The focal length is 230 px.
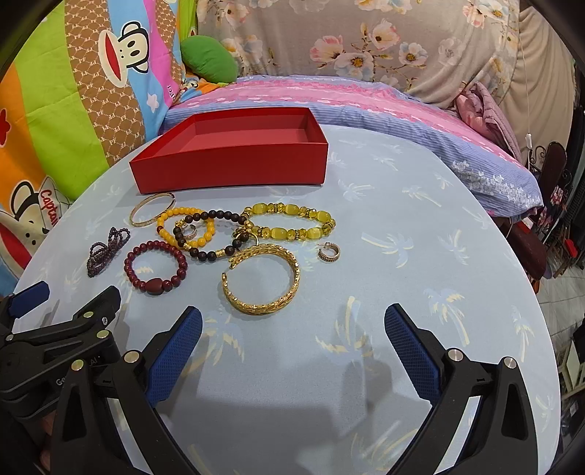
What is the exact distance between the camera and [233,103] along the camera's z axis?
1.619 feet

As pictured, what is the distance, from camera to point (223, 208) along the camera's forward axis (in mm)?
223

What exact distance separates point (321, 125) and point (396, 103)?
56.1 cm

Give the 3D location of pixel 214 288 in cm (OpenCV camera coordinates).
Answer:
(-5.8, 3.2, 15.7)

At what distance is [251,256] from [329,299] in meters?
0.071

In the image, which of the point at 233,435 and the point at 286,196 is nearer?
the point at 233,435

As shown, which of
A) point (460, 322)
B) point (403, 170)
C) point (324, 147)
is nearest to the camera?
point (460, 322)

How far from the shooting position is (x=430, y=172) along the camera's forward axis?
1.018ft

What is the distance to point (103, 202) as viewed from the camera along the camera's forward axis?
240 millimetres

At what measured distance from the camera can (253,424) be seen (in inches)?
3.73

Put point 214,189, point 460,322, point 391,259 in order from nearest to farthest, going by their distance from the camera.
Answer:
point 460,322
point 391,259
point 214,189

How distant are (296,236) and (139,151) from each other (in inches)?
16.81

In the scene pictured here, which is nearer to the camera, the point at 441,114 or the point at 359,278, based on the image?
the point at 359,278

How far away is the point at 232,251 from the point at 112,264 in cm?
12.7

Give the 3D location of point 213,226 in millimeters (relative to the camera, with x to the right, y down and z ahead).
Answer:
(-73, -17, 198)

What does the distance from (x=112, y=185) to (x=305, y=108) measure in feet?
1.241

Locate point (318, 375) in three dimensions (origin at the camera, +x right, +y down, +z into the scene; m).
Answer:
(0.014, 0.076, 0.117)

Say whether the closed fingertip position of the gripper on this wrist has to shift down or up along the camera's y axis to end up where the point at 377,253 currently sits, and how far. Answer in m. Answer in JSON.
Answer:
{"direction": "up", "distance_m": 0.030}

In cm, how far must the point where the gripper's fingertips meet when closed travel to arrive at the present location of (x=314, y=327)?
2.3

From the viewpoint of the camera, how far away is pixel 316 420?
97 millimetres

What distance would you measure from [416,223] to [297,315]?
16.1 centimetres

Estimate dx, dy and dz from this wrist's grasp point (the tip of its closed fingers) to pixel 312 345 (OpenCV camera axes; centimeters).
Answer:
(1.1, 2.5, 0.1)

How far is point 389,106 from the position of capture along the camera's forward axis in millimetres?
615

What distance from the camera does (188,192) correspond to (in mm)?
246

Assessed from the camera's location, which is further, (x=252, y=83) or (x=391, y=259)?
(x=252, y=83)

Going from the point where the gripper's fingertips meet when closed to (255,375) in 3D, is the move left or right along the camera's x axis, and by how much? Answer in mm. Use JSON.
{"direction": "left", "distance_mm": 23}

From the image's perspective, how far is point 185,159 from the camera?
8.57 inches
